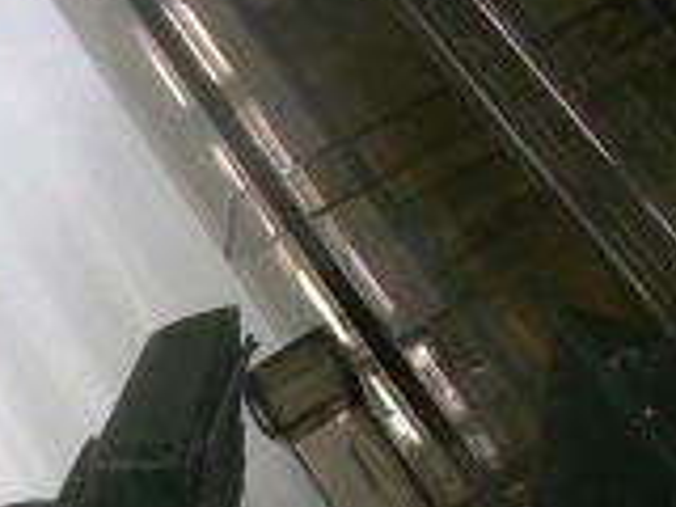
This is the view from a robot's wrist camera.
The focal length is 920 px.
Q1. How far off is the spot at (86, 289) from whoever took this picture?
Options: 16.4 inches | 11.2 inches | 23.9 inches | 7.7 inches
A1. 7.7 inches

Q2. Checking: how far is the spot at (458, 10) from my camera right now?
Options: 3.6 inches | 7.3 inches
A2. 3.6 inches

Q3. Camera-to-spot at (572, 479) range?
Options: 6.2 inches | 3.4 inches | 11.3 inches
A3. 3.4 inches

